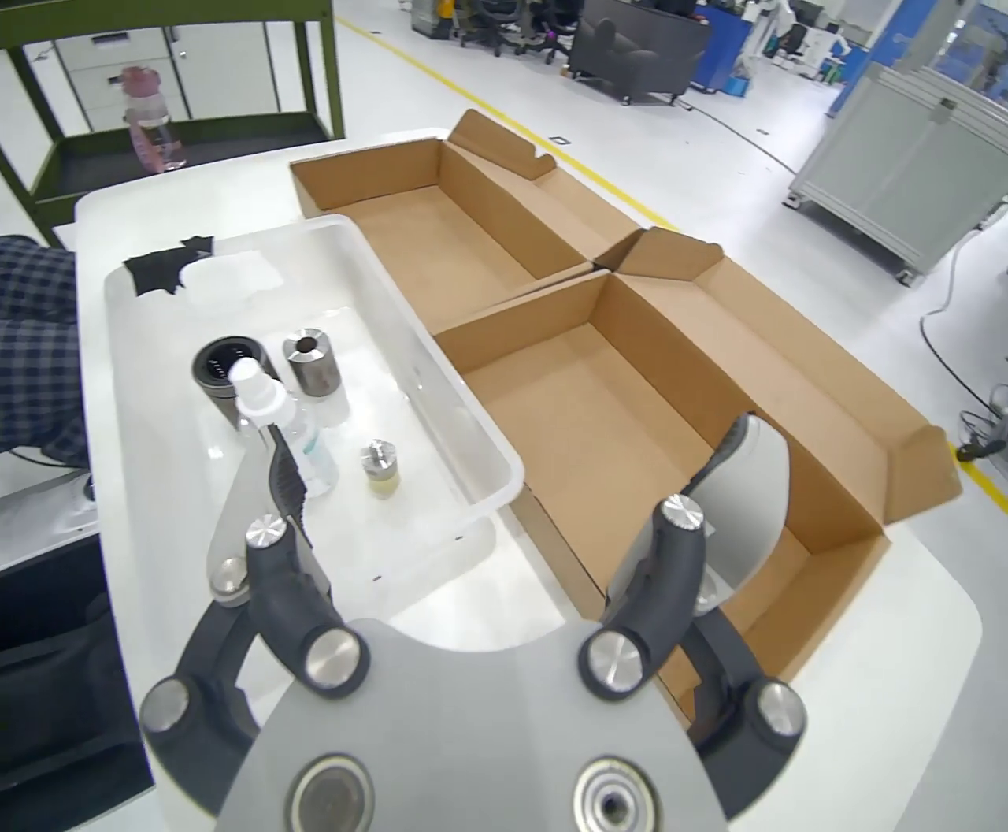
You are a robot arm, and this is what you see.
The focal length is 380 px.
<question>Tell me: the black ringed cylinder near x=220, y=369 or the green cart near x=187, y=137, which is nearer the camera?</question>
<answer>It looks like the black ringed cylinder is nearer.</answer>
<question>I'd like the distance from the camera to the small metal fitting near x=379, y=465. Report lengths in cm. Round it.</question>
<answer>Estimated at 27 centimeters.</answer>
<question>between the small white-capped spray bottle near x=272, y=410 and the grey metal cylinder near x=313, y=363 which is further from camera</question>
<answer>That would be the grey metal cylinder.</answer>
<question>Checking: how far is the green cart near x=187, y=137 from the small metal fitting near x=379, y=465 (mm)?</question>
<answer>Around 1208 millimeters.</answer>
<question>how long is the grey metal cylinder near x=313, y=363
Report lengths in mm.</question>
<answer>Somewhere around 61 millimeters.</answer>
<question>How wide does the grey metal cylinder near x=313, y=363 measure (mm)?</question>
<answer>My estimate is 35 millimeters.</answer>
